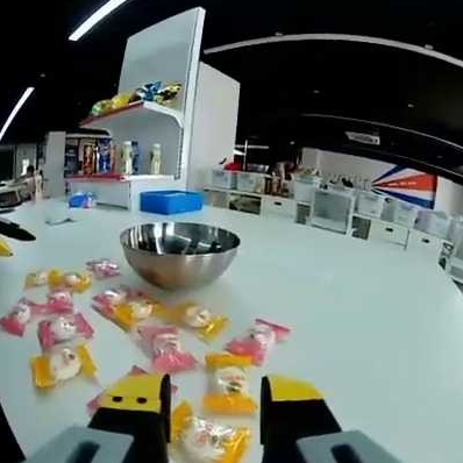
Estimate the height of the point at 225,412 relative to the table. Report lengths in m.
0.000 m
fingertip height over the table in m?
0.104 m
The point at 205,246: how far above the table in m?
0.060 m
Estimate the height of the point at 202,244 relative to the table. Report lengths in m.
0.063 m
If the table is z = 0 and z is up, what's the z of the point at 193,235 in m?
0.073 m
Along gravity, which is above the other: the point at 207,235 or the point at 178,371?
the point at 207,235
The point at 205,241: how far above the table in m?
0.068 m
